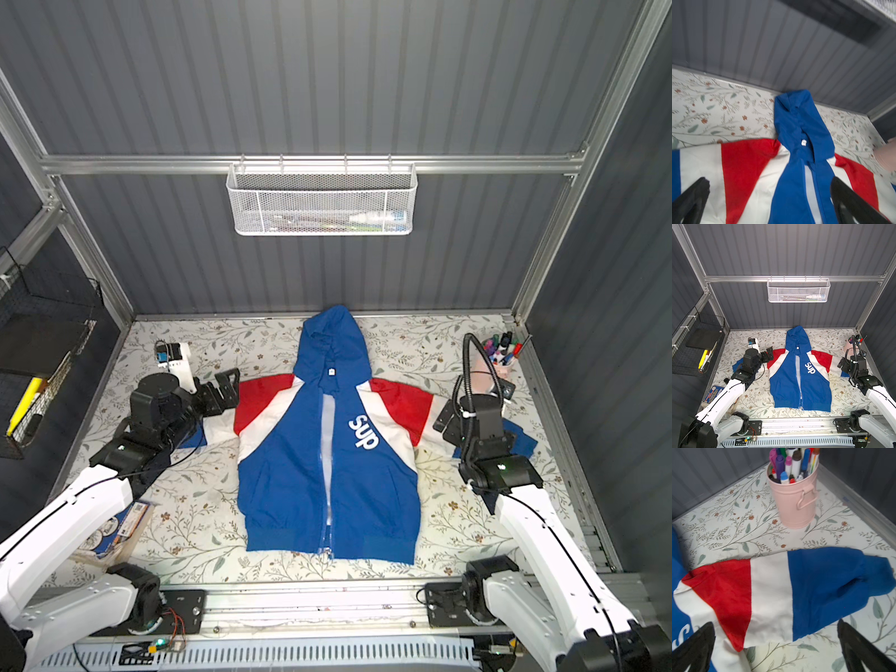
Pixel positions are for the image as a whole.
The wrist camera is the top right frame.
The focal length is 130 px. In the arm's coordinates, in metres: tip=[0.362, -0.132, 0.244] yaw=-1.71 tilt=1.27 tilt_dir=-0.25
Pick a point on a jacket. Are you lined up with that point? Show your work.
Jacket: pixel (798, 126)
Where the gripper would land if lowered vertically: (730, 220)
Offset right in the image ≈ 0.176 m
Offset up in the image ≈ 0.238 m
Image right, in the arm's axes = (cos(yaw), sin(yaw)) = (cos(-1.71), sin(-1.71)) = (-0.139, -0.990)
Image up, in the arm's axes = (-sin(yaw), cos(yaw)) = (0.990, -0.139)
Move = offset right * image right + offset up * image up = 0.176 * (-0.139, -0.990) + 0.238 * (0.990, -0.139) = (0.211, -0.207) m
New position = tip + move = (0.362, -0.132) + (0.211, -0.207) = (0.573, -0.339) m
Length of the move = sqrt(0.211^2 + (-0.207)^2) = 0.296 m
Lined up (within 0.02 m)? 0.296 >= 0.02, so no
